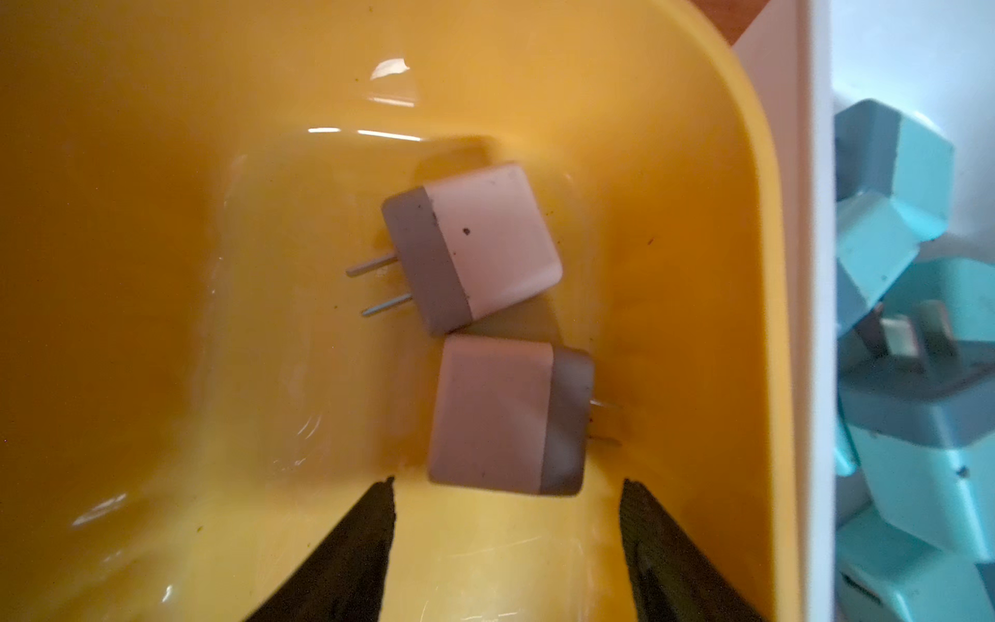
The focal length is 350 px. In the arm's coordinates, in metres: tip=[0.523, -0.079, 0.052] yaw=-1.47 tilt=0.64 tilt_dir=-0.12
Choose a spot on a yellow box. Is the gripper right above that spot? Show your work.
Yellow box: pixel (700, 161)
Spot straight below the gripper: (502, 497)
Gap right in the image ~ 0.047 m
Gap up in the image ~ 0.082 m
Image right, in the arm's axes = (cos(yaw), sin(yaw)) = (cos(-1.47), sin(-1.47)) = (0.101, -0.995)
Image up, in the arm's axes = (-sin(yaw), cos(yaw)) = (0.995, 0.101)
Move = gap right * image right + gap up * image up = 0.047 * (0.101, -0.995) + 0.082 * (0.995, 0.101) = (0.086, -0.038) m
Target = tip + move = (0.523, -0.079) + (0.086, -0.038) = (0.609, -0.117) m
Length of the move = sqrt(0.086**2 + (-0.038)**2) = 0.094 m
Lined up (within 0.02 m)? 0.094 >= 0.02, so no
